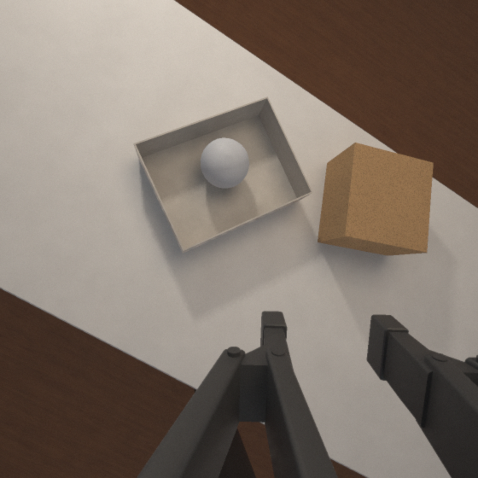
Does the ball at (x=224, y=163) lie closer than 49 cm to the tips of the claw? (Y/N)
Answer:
Y
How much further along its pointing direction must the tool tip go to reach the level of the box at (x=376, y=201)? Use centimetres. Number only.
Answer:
30.6
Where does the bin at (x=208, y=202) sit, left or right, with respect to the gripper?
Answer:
left
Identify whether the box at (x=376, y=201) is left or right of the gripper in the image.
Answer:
right
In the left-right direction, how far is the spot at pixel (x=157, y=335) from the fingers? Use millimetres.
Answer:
left by 165
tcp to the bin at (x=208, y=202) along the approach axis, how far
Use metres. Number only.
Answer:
0.337
